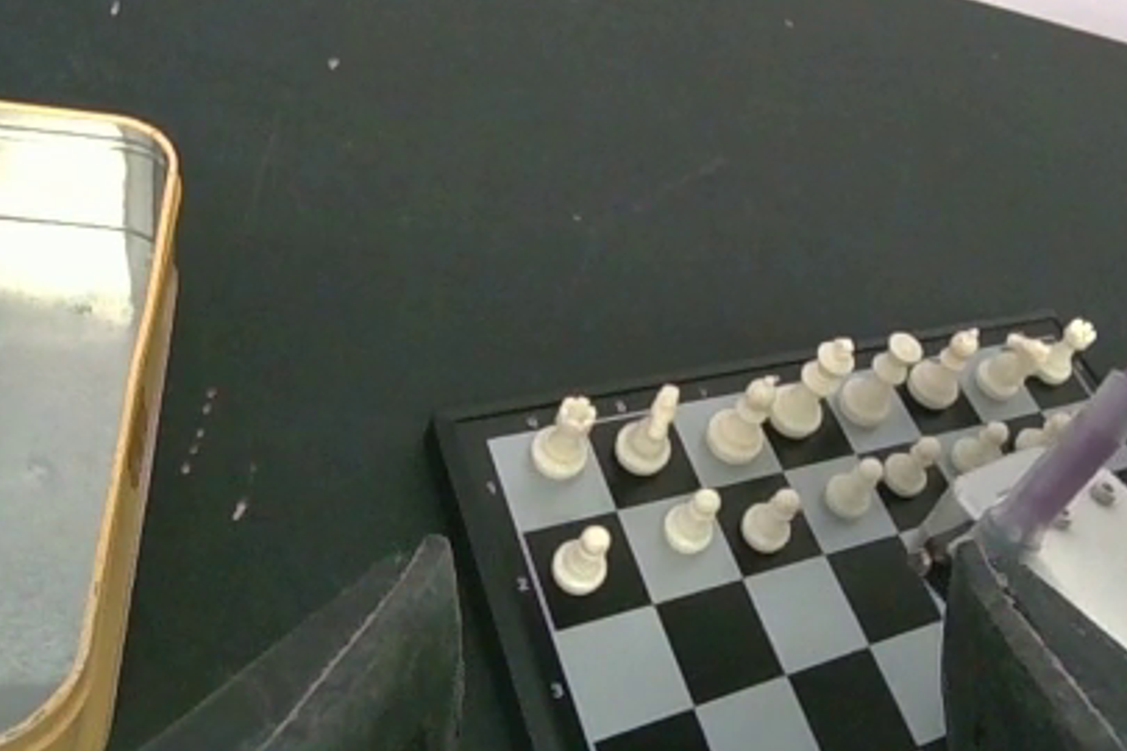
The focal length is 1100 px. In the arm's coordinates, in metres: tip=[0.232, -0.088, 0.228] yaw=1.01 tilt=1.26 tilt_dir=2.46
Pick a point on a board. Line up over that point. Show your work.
Board: at (730, 688)
Spot straight below the gripper: below the image
Offset right in the image ≈ 0.085 m
Offset up in the image ≈ 0.088 m
Image right, in the arm's axes = (cos(yaw), sin(yaw)) = (cos(1.01), sin(1.01)) = (0.532, 0.847)
Image up, in the arm's axes = (-sin(yaw), cos(yaw)) = (-0.847, 0.532)
Move = offset right × image right + offset up × image up = 0.085 × (0.532, 0.847) + 0.088 × (-0.847, 0.532) = (-0.029, 0.119) m
Goal = tip + move = (0.232, -0.088) + (-0.029, 0.119) = (0.203, 0.031) m
Distance to move = √((-0.029)² + 0.119²) = 0.122 m
Lined up before the move (within 0.02 m)? 0.122 ≥ 0.02, so no
